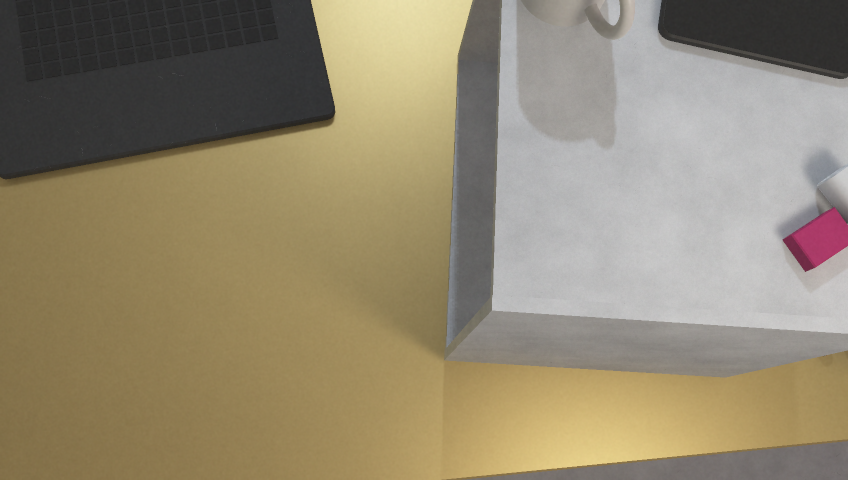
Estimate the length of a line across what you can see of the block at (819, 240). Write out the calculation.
Actual size ≈ 2.7 cm
Endpoints: (808, 223), (830, 256)
Size in pixels = √((830 - 808)² + (256 - 223)²) = 40 px
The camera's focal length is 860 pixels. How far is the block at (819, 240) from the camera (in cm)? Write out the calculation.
Depth = focal length · actual size / size in pixels = 860 · 2.7 / 40 = 58.0 cm
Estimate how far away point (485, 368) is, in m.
0.88
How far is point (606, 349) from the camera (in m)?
0.74
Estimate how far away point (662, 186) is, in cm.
61.8
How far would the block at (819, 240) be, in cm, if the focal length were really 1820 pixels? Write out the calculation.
Depth = focal length · actual size / size in pixels = 1820 · 2.7 / 40 = 122.8 cm
